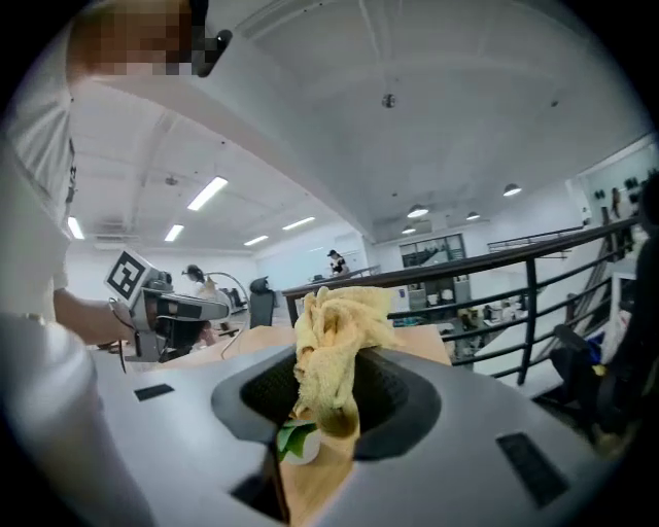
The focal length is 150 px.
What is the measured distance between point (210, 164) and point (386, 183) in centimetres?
411.6

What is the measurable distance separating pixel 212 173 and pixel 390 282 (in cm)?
369.1

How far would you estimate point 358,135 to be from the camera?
7.327 feet

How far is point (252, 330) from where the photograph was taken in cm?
100.5

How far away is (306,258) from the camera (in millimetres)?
5713

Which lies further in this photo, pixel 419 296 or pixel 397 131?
pixel 419 296

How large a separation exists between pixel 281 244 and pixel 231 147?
13.838 ft

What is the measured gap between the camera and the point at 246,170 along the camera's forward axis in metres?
2.667

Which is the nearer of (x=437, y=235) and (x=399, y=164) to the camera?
(x=399, y=164)

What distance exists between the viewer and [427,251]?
5761 mm

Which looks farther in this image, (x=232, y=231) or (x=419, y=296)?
(x=419, y=296)

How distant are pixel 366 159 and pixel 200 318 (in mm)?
3670

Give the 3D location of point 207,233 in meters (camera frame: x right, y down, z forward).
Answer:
(-4.093, -1.136, 4.423)

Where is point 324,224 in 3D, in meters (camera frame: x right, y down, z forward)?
(-0.155, -1.552, 5.657)

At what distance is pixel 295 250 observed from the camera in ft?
19.290

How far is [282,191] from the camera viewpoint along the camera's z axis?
3673mm

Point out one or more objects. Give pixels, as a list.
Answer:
- cloth (336, 341)
- white pot (311, 451)

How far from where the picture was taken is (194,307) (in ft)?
0.584
